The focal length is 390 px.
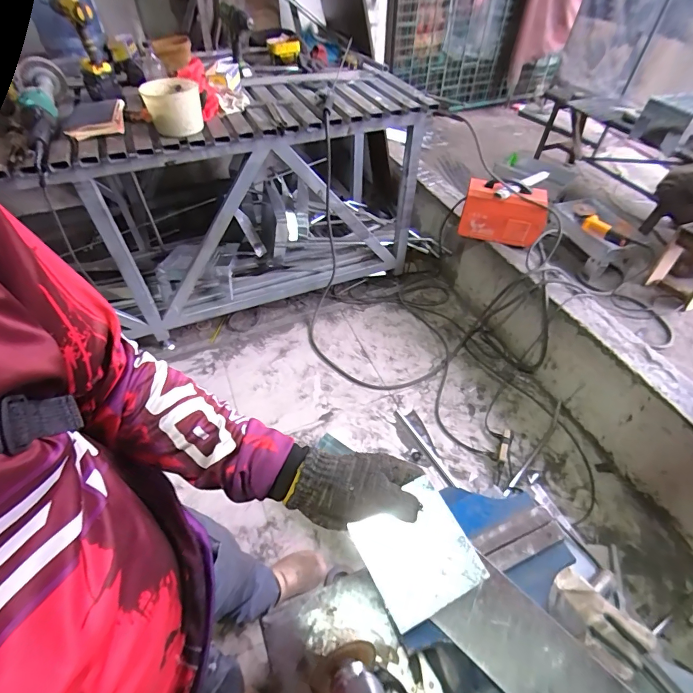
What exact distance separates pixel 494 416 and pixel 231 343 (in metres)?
1.147

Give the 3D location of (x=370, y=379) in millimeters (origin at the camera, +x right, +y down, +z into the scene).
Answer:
(102, 138, 1661)

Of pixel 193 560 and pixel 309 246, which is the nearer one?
pixel 193 560

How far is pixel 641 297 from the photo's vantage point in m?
1.626

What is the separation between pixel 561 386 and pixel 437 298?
27.87 inches

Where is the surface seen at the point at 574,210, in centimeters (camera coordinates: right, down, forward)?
(102.3, -60.8, 176.9)

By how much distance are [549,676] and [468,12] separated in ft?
9.343

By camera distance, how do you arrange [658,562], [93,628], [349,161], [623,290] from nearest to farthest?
[93,628] < [658,562] < [623,290] < [349,161]

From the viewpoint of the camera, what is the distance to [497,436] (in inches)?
57.40

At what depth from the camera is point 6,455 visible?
0.697ft

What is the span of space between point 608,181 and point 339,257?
1.530 m

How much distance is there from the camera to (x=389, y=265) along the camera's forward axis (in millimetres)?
1926

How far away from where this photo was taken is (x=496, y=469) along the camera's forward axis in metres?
1.385

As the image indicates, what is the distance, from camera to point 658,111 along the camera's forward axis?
1590 millimetres

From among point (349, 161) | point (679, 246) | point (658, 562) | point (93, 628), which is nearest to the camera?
point (93, 628)

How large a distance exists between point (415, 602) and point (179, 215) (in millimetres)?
2331

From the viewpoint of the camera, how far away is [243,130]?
1.277 metres

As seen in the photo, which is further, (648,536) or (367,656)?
(648,536)

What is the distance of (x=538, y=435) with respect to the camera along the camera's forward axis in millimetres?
1468

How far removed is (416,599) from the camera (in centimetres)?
37.8

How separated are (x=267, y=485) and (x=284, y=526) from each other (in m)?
0.983

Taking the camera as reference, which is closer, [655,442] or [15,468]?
[15,468]

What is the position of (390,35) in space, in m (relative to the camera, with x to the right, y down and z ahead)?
(0.249, -1.759, 2.234)
